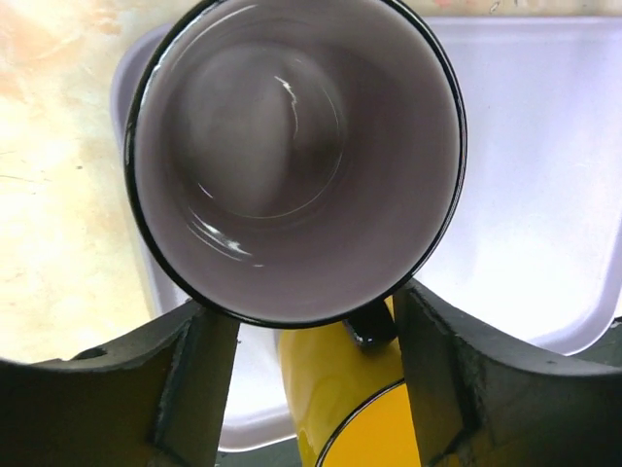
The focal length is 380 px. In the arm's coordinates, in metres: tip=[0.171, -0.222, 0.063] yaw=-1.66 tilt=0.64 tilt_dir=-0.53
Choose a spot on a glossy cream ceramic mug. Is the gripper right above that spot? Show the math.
Glossy cream ceramic mug: at (296, 130)
Spot straight below the gripper: (290, 243)
Offset right in the image ≈ 0.001 m
Offset up in the image ≈ 0.057 m
Image right, in the arm's axes = (cos(yaw), sin(yaw)) = (cos(-1.66), sin(-1.66)) = (-0.089, -0.996)
Image up, in the arm's axes = (-sin(yaw), cos(yaw)) = (0.996, -0.089)
Move = offset right * image right + offset up * image up = 0.001 * (-0.089, -0.996) + 0.057 * (0.996, -0.089) = (0.057, -0.006) m
New position = tip + move = (0.171, -0.222) + (0.057, -0.006) = (0.228, -0.228) m
Length of the move = sqrt(0.057^2 + (-0.006)^2) = 0.057 m
Lined up (within 0.02 m)? 0.057 >= 0.02, so no
